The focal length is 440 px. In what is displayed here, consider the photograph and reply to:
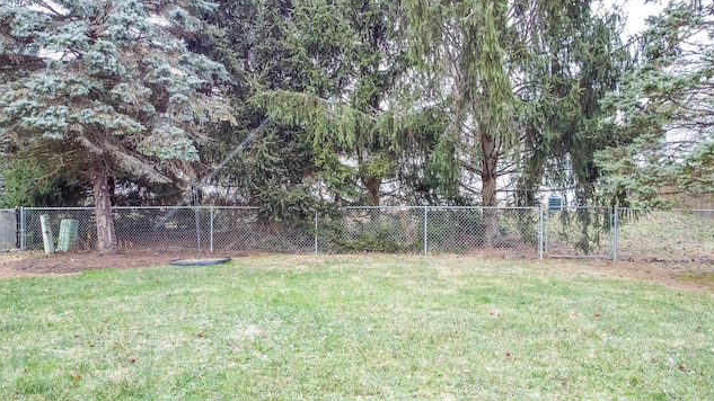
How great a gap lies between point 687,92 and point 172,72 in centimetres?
866

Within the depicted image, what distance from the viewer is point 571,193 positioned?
9.74 metres

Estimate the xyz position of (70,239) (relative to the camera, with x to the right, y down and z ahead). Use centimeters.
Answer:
(-653, 89, 1012)

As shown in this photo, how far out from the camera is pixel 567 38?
29.2ft

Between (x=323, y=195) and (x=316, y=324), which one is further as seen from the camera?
(x=323, y=195)

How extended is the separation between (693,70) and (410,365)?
6.38 metres

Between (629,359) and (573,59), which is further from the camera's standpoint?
(573,59)

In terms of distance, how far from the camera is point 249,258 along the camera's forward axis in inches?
369

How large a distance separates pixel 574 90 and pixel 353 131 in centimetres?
435

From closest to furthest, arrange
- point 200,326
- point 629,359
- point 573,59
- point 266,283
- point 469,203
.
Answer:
point 629,359, point 200,326, point 266,283, point 573,59, point 469,203

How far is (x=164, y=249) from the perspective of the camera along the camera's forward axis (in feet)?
34.0

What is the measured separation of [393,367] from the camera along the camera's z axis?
322 cm

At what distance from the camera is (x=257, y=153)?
9406 millimetres

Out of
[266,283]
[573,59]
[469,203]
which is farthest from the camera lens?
[469,203]

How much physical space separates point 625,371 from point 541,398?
880mm

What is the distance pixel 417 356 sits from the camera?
11.3 ft

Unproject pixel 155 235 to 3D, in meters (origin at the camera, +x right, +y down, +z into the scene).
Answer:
(-4.84, 0.85, 10.63)

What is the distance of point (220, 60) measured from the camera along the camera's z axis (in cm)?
976

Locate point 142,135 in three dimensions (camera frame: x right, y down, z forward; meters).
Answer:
(-4.04, -1.22, 8.35)

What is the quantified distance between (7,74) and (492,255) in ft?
33.0

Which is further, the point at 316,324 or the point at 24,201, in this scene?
the point at 24,201

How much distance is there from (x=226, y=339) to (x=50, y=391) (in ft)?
4.26

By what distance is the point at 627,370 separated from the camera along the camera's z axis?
126 inches
